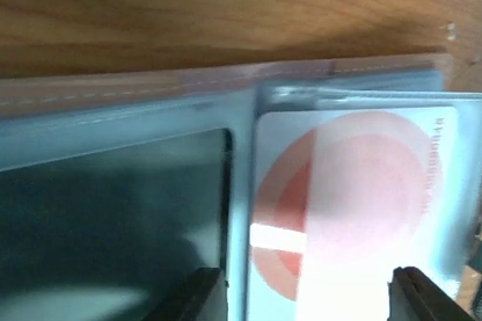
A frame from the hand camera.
For the shortest reach from an image edge to the dark sleeve @ (71,233), should the arm enter from the left or right edge?
Answer:
left
If a wiper moved leftward across the whole photo, which would it pass later, the dark sleeve @ (71,233) or the card @ (357,198)?
Answer:
the dark sleeve
Left or right: which direction should I push the card @ (357,198) to close its gap with the photo's centre line?
Answer:
left
